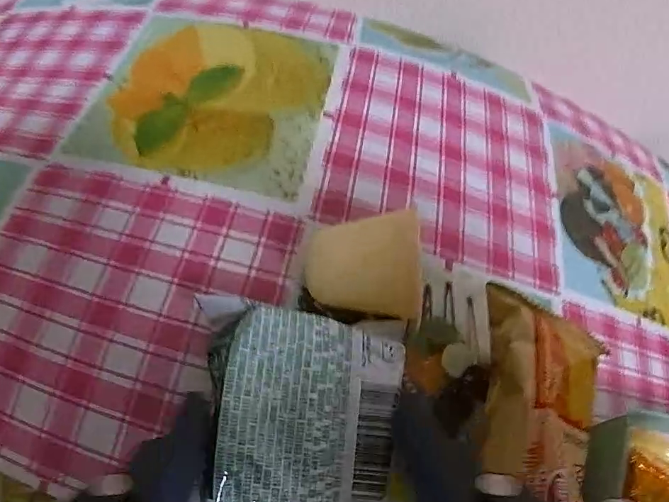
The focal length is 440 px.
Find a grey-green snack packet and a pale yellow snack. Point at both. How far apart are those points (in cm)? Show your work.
Grey-green snack packet: pixel (301, 421), depth ≈ 10.9 cm
Pale yellow snack: pixel (368, 265), depth ≈ 13.0 cm
Offset across the image ≈ 4.6 cm
Depth offset = 13.0 − 10.9 = 2.1 cm
Total distance = √(offset across the image² + depth offset²) = √(4.6² + 2.1²) = 5.1 cm
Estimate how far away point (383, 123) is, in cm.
19.7
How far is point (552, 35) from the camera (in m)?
0.21
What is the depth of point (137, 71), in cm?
19.3
